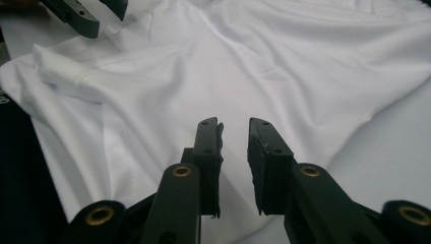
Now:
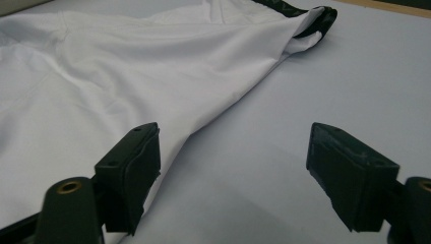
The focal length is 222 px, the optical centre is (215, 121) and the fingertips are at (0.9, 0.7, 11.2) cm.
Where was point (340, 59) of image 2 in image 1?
out of view
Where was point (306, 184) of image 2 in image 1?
out of view
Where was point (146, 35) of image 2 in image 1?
[302, 10]
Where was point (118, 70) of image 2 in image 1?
[268, 39]
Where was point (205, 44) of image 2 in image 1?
[360, 33]
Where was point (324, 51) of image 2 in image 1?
out of view
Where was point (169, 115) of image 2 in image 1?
[327, 96]
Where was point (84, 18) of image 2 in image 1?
out of view
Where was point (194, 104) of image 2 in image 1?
[350, 92]
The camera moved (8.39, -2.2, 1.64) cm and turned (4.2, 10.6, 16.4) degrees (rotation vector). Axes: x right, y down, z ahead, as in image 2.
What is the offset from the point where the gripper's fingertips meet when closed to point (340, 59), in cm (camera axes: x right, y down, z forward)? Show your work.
Match in image 1: out of view, so can't triangulate
Depth ≈ 22.9 cm
Right of the camera = (x - centre x) · depth / focal length = (340 - 215) · 22.9 / 222 = 12.9 cm
Down from the camera = (y - centre y) · depth / focal length = (59 - 121) · 22.9 / 222 = -6.4 cm
Offset = (right, down, depth) - fingertips = (12.9, -6.4, 22.9) - (0.9, 0.7, 11.2) = (12.0, -7.1, 11.7) cm
Between the fingers? no
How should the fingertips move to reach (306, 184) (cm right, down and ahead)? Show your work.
Match in image 1: out of view, so can't triangulate
Depth ≈ 13.9 cm
Right of the camera = (x - centre x) · depth / focal length = (306 - 215) · 13.9 / 222 = 5.7 cm
Down from the camera = (y - centre y) · depth / focal length = (184 - 121) · 13.9 / 222 = 3.9 cm
Offset = (right, down, depth) - fingertips = (5.7, 3.9, 13.9) - (0.9, 0.7, 11.2) = (4.8, 3.2, 2.7) cm
Between the fingers? no
